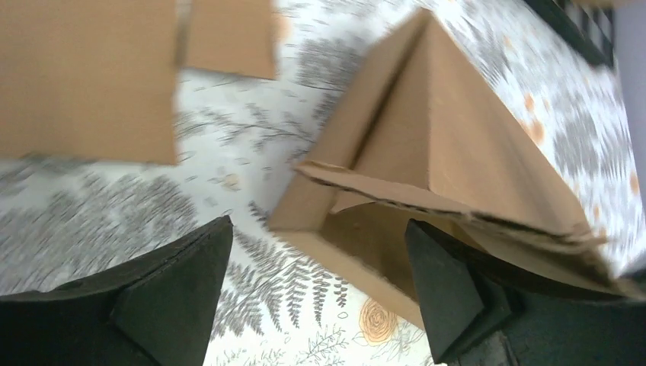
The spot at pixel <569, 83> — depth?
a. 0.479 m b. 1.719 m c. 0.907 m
a. 0.479 m
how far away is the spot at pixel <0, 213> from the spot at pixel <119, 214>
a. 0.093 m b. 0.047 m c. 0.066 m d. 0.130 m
b. 0.047 m
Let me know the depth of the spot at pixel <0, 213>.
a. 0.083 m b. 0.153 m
b. 0.153 m
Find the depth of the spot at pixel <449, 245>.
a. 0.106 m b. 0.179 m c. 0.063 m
a. 0.106 m
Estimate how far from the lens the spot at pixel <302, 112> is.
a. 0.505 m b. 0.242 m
b. 0.242 m
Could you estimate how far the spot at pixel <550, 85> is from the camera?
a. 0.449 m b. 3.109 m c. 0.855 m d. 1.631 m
a. 0.449 m
